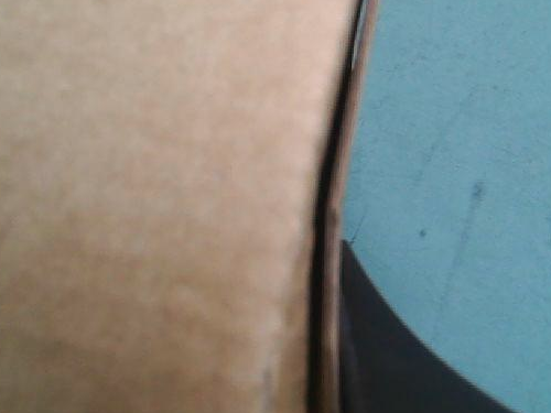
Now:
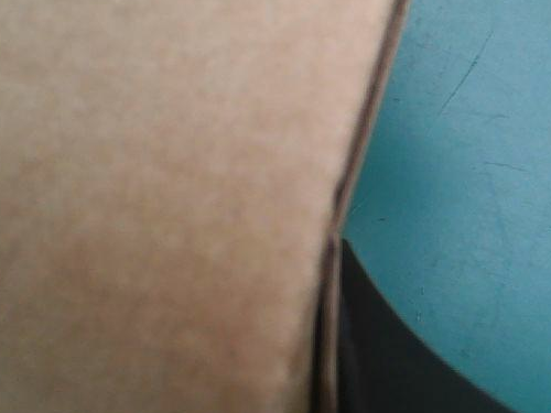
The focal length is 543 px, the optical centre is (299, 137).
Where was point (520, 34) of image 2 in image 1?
[381, 229]
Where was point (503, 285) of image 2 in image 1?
out of view
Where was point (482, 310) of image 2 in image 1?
out of view
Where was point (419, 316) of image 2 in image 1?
out of view
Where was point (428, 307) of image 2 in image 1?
out of view
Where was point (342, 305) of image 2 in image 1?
on the gripper
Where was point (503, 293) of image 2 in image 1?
out of view
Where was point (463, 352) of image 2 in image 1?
out of view
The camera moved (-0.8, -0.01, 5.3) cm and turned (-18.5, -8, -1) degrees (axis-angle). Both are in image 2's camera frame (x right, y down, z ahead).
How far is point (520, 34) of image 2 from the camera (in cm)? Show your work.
Same point in image 1: (381, 229)
Lens distortion: small
Corrected for the turn = (381, 229) rotated by (18.5, 8, 1) degrees = (461, 54)
Shift in x = 461 - 520 = -59 px
Pixels from centre = 461 - 299 = 162 px
Depth = (focal length * move right - pixels from centre * move ahead) / shift = (543 * (-0.8) - 162 * 5.3) / (-59) = (-434.4 - 858.6) / (-59) = -1293 / (-59) = 21.9 cm
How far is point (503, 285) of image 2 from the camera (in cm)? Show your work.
Same point in image 1: out of view, so can't triangulate
Depth by eye ≈ 23.6 cm
